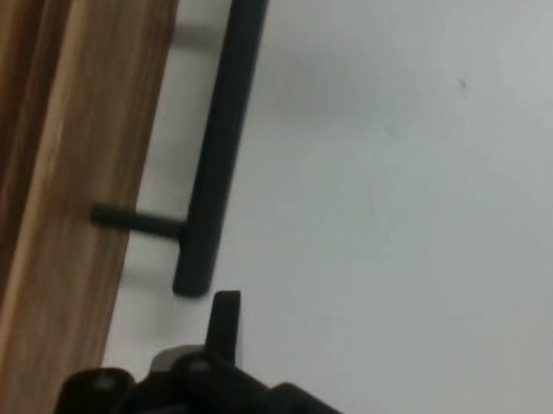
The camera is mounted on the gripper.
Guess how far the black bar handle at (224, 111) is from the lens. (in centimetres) 31.8
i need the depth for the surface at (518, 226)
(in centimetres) 36.6
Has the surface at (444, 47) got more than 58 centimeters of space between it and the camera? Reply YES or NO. NO.
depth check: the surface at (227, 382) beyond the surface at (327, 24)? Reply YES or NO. NO.
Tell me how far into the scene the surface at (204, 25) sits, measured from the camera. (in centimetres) 38.9
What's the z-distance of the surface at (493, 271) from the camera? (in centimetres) 36.5
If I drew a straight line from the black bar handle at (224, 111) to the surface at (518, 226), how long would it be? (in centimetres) 16.2
